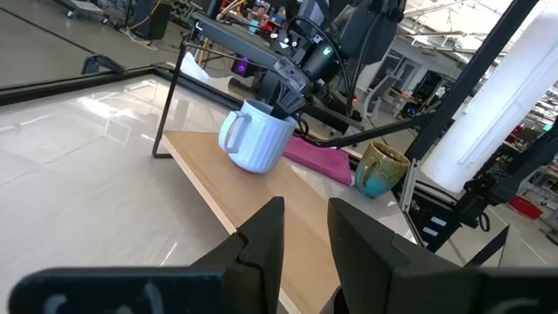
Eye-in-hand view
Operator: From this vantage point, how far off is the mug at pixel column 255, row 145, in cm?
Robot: 39.4
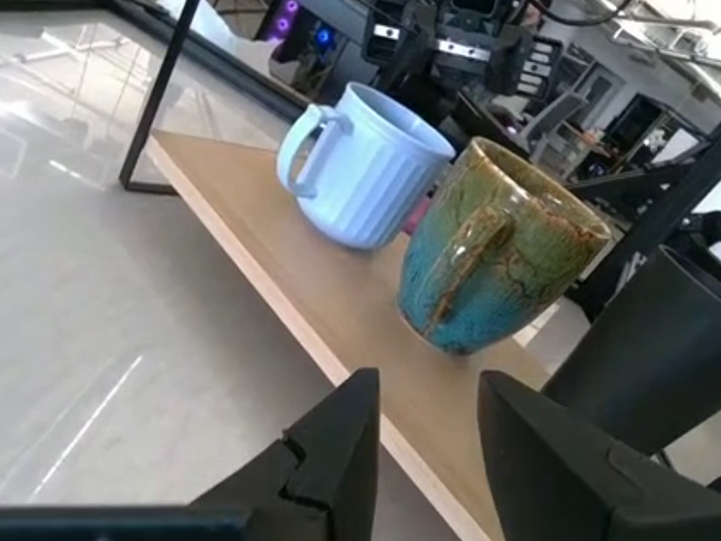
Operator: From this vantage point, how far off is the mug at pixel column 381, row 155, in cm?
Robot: 34.2
